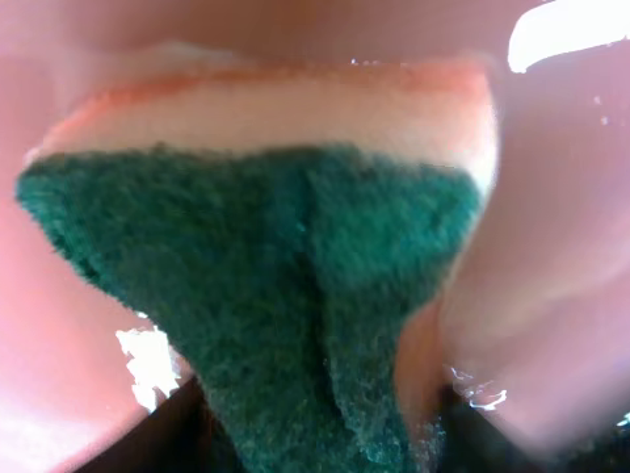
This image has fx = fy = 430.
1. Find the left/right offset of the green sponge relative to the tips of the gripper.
left: 4 millimeters
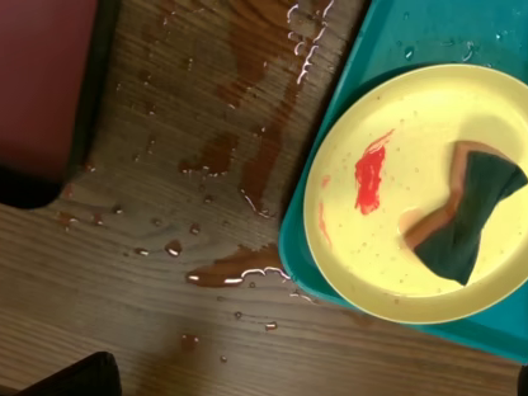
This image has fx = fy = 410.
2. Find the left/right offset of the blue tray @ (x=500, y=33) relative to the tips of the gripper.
right: 115 millimeters
